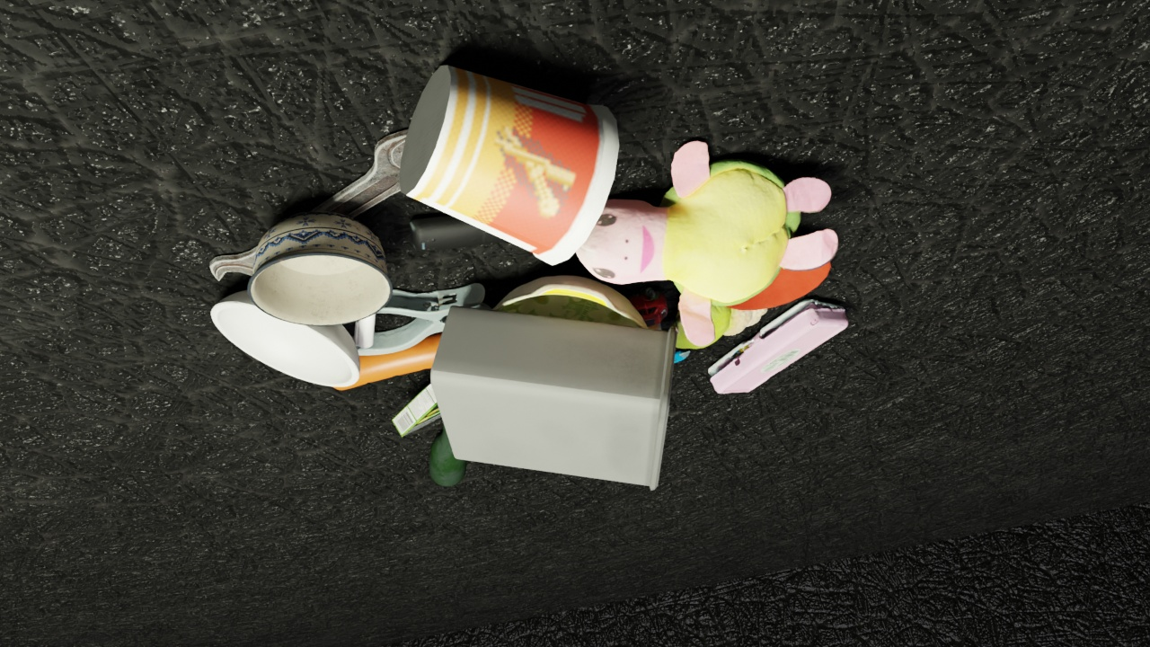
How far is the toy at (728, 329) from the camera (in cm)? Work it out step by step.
Edge pixels: (675, 345), (767, 309)
Physical span ~ 11.3 cm
Span in pixels = sqrt((767 - 675)**2 + (345 - 309)**2) = 99 px
Focal length ~ 820 px
Depth = focal length * physical span / span in pixels = 820 * 11.3 / 99 = 93.6 cm
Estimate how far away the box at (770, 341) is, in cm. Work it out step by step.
Edge pixels: (714, 390), (842, 307)
Physical span ~ 19.6 cm
Span in pixels = sqrt((842 - 714)**2 + (390 - 307)**2) = 153 px
Depth = focal length * physical span / span in pixels = 820 * 19.6 / 153 = 105.0 cm
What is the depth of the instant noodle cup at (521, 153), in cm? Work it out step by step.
Edge pixels: (405, 137), (609, 195)
Physical span ~ 15.4 cm
Span in pixels = sqrt((609 - 405)**2 + (195 - 137)**2) = 212 px
Depth = focal length * physical span / span in pixels = 820 * 15.4 / 212 = 59.6 cm
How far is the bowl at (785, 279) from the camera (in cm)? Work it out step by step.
Edge pixels: (828, 229), (755, 309)
Physical span ~ 11.5 cm
Span in pixels = sqrt((828 - 755)**2 + (309 - 229)**2) = 108 px
Depth = focal length * physical span / span in pixels = 820 * 11.5 / 108 = 87.3 cm
